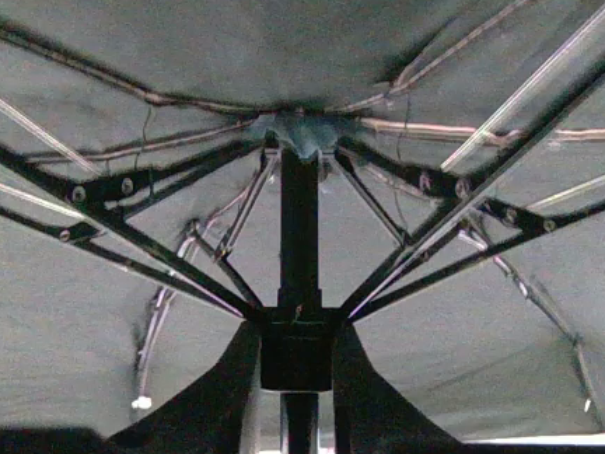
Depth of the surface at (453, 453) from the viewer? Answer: 33 mm
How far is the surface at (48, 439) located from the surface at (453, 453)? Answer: 26 mm
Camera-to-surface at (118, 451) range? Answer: 33 mm
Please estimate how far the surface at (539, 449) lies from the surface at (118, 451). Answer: 26 mm
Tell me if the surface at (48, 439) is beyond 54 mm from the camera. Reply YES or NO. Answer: NO
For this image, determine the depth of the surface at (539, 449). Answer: 33 mm
